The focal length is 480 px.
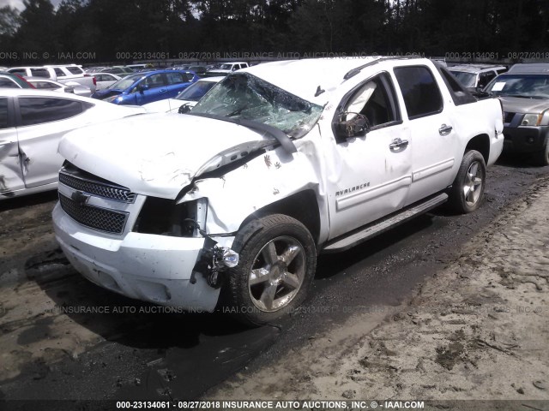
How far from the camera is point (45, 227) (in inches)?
219

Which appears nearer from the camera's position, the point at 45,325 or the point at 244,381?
the point at 244,381

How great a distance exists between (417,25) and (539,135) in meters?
33.6

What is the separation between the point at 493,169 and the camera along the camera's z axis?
8570 mm

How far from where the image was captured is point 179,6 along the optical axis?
224 feet

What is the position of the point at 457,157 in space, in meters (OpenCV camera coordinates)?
(2.02, -0.53, 5.25)

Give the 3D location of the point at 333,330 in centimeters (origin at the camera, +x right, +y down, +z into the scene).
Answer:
(43, 92, 350)

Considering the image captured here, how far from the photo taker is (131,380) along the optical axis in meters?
2.94

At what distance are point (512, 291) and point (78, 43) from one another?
81.9 metres

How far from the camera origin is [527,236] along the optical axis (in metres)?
5.11

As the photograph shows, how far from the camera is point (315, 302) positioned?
3.88 meters

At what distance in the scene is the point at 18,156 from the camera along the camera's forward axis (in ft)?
19.4

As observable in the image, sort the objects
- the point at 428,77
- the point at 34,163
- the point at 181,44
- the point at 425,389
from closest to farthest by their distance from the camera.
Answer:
1. the point at 425,389
2. the point at 428,77
3. the point at 34,163
4. the point at 181,44

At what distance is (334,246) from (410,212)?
1.16m

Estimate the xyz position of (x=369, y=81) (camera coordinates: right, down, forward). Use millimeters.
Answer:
(850, -1111, 4258)

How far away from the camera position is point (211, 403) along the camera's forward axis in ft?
9.00

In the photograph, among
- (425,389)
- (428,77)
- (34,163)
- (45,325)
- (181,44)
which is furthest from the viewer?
(181,44)

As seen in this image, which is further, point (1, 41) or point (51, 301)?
point (1, 41)

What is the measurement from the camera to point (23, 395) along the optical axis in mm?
2818

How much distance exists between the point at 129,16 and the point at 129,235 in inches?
2910

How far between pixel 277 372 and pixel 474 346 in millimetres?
1366

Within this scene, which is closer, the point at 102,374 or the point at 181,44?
the point at 102,374

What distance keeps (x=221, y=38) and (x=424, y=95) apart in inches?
2410
